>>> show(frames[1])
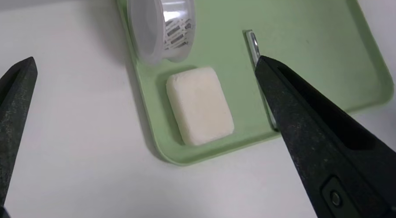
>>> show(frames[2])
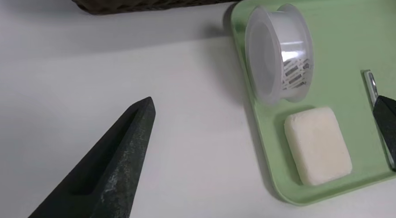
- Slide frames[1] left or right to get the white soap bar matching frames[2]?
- Right
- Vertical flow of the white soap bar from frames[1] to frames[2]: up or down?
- Down
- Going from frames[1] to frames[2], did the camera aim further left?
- Yes
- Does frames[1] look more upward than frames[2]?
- No
